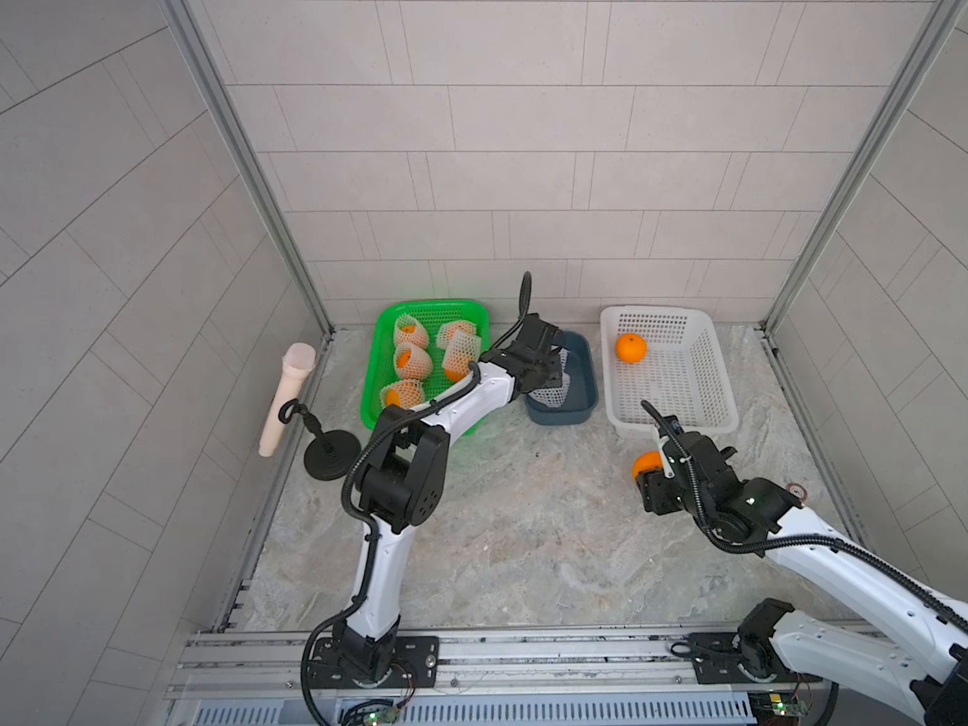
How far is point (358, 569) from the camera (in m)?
0.608
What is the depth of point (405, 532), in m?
0.571
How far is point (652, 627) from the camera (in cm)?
79.6
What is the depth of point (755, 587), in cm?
82.2
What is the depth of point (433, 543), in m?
0.866
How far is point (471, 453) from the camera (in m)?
0.989
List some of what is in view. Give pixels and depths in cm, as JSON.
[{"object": "orange front right", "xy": [631, 348], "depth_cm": 112.2}, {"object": "beige microphone", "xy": [298, 358], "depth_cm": 76.3}]
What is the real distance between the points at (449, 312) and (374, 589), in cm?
69.9
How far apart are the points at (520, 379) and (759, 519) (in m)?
0.369
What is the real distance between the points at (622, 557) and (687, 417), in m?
0.350
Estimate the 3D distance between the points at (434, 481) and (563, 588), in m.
0.399
